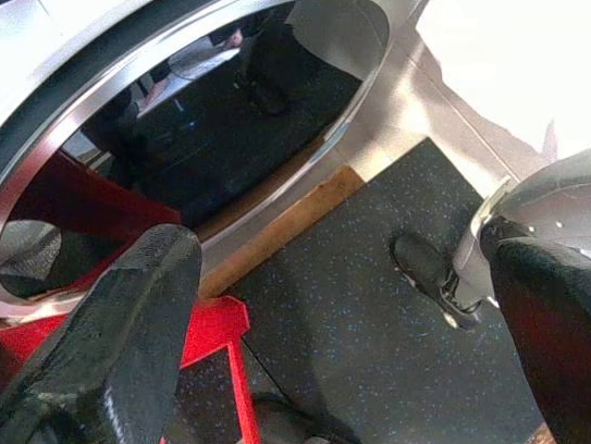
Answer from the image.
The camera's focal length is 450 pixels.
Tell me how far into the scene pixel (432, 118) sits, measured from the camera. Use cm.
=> 76.9
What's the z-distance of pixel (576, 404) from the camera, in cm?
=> 7.2
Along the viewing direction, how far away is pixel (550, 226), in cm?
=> 31.7
